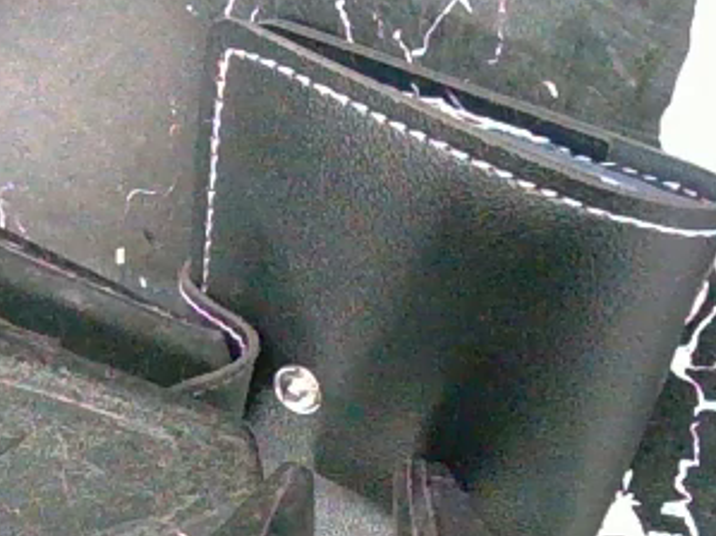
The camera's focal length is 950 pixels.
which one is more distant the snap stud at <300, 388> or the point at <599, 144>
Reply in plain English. That's the snap stud at <300, 388>.
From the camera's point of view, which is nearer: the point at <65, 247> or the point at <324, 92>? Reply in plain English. The point at <324, 92> is the nearer one.
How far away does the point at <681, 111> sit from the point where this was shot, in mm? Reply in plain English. 123 mm or so.
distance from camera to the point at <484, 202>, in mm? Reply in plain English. It's about 122 mm away.
